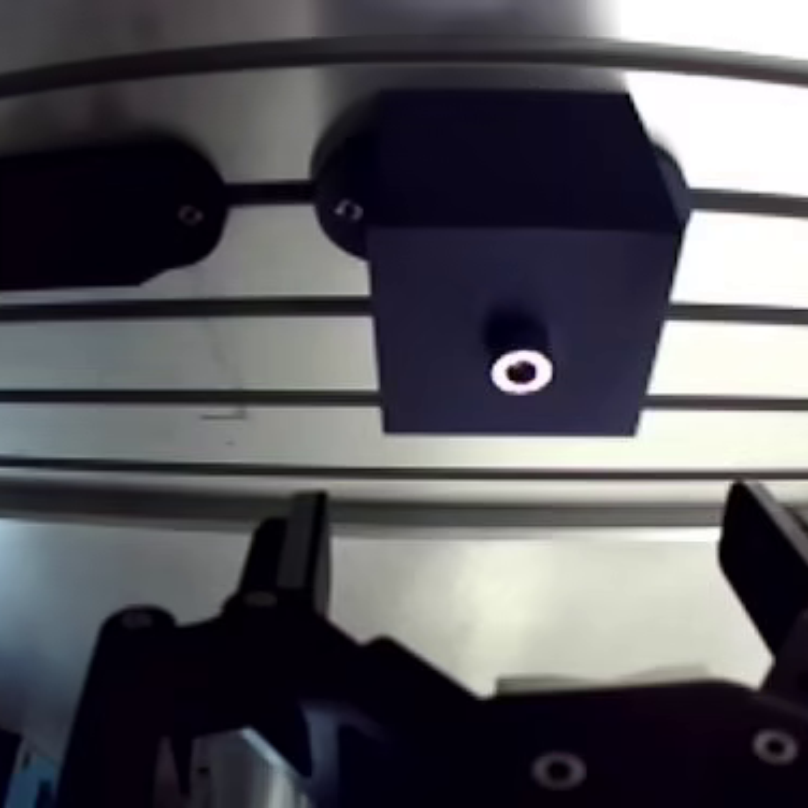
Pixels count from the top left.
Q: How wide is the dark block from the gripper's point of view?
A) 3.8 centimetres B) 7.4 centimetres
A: B
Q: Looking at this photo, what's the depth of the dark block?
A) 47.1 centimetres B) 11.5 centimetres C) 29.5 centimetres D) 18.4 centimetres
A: D
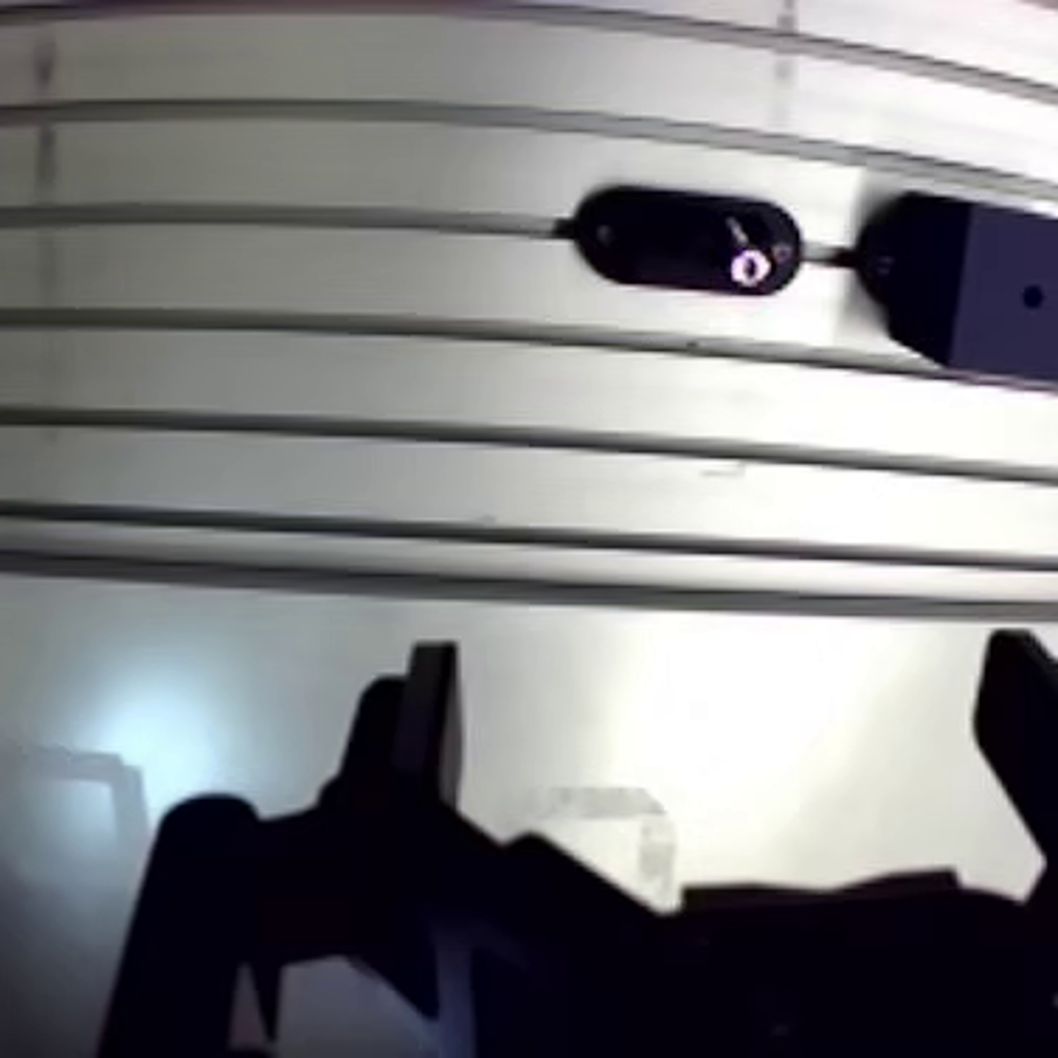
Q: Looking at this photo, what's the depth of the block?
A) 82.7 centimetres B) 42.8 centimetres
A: B
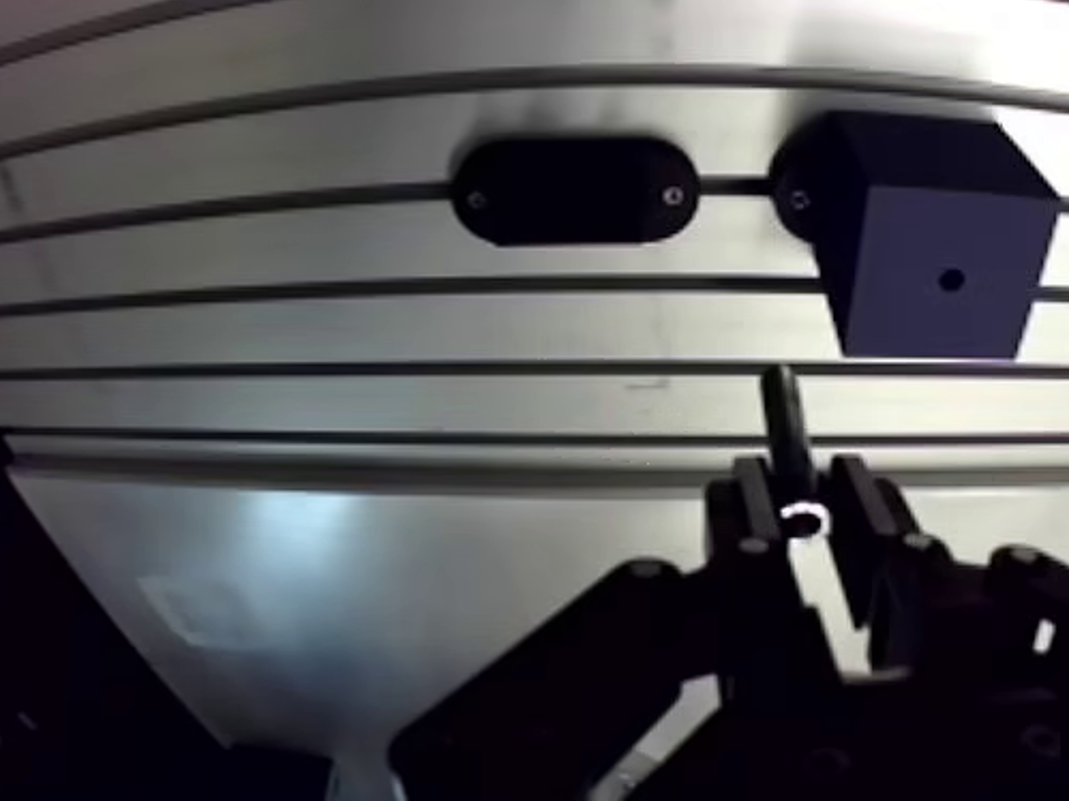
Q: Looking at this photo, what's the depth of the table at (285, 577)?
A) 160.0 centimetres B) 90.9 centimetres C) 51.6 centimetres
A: C
